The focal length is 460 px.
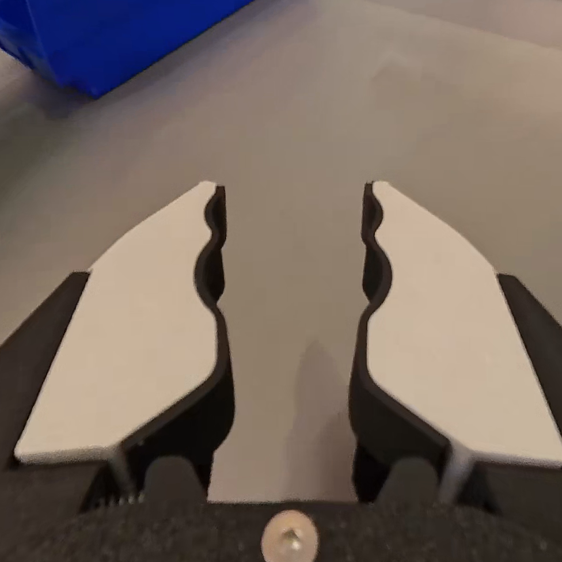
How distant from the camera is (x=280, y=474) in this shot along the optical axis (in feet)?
0.592

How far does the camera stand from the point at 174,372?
0.075m

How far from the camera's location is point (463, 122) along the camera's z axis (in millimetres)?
260

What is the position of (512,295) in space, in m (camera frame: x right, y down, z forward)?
(0.044, 0.002, 0.087)

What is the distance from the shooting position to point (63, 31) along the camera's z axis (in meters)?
0.327

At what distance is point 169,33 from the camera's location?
38.5cm

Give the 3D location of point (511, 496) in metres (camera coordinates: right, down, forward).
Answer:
(0.029, 0.026, 0.060)

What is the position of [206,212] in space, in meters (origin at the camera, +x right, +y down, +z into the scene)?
(-0.017, -0.017, 0.110)

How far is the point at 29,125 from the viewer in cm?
38.0

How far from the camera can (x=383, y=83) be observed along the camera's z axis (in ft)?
0.987

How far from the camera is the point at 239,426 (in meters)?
0.195

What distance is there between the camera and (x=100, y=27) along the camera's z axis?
34.2 cm
